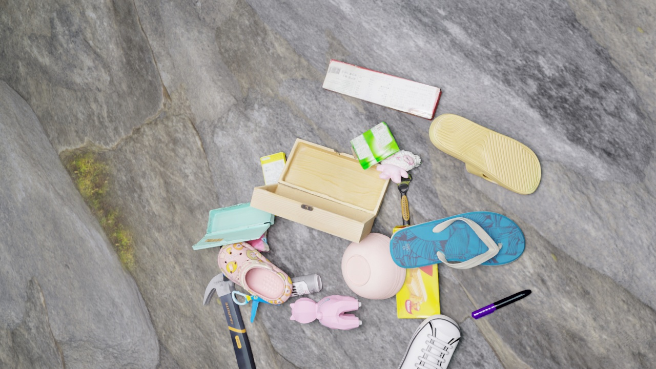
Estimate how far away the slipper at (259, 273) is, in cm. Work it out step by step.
Edge pixels: (221, 246), (289, 298)
Physical size across the line of sight: about 19.2 cm
Size in the image = sqrt((289 - 221)^2 + (298 - 246)^2) = 86 px
Focal length: about 470 px
Depth = focal length * physical size / size in the image = 470 * 19.2 / 86 = 104.9 cm
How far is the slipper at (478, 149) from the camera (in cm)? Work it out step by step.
Edge pixels: (428, 130), (541, 179)
Physical size across the line of sight: about 26.4 cm
Size in the image = sqrt((541 - 428)^2 + (179 - 130)^2) = 123 px
Depth = focal length * physical size / size in the image = 470 * 26.4 / 123 = 100.9 cm
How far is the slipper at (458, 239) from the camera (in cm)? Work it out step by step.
Edge pixels: (390, 245), (524, 235)
Physical size across the line of sight: about 28.0 cm
Size in the image = sqrt((524 - 390)^2 + (245 - 235)^2) = 134 px
Depth = focal length * physical size / size in the image = 470 * 28.0 / 134 = 98.2 cm
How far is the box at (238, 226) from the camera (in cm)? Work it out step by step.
Edge pixels: (192, 247), (273, 215)
Physical size across the line of sight: about 20.8 cm
Size in the image = sqrt((273 - 192)^2 + (247 - 215)^2) = 87 px
Depth = focal length * physical size / size in the image = 470 * 20.8 / 87 = 112.4 cm
